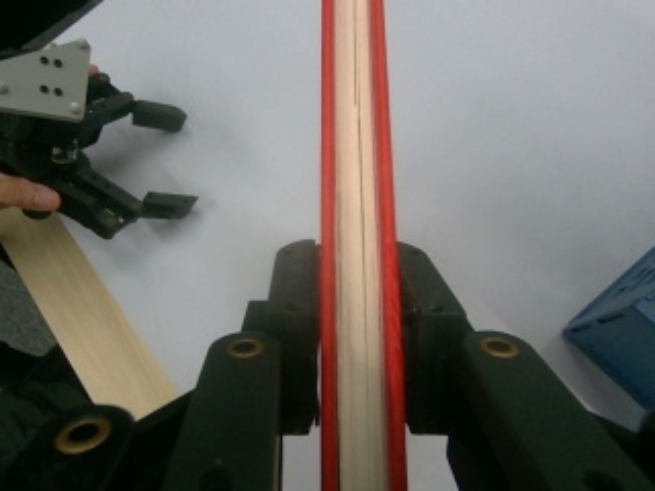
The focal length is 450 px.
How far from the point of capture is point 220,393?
59 millimetres

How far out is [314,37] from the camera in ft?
1.265

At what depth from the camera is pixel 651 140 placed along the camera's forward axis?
12.63 inches

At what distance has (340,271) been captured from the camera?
0.083 m

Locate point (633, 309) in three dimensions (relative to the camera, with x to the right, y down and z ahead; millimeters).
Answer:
(140, 30, 210)

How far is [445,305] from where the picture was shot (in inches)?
3.08

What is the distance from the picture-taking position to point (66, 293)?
367 mm

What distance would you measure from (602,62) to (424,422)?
36.7cm

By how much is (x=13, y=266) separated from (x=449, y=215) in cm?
40.8

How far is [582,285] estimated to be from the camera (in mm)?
298

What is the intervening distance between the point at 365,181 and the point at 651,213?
0.303 meters

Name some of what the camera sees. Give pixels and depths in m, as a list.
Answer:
- book [355,154]: 0.088 m

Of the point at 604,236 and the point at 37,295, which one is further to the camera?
the point at 37,295

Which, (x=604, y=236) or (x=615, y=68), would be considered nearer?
(x=604, y=236)

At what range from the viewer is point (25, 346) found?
3.342ft

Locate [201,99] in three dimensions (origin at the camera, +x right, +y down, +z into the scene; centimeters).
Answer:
(-11.1, -12.8, 38.5)

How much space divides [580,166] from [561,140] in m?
0.024

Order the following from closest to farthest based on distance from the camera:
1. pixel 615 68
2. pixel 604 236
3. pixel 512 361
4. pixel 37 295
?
pixel 512 361
pixel 604 236
pixel 615 68
pixel 37 295
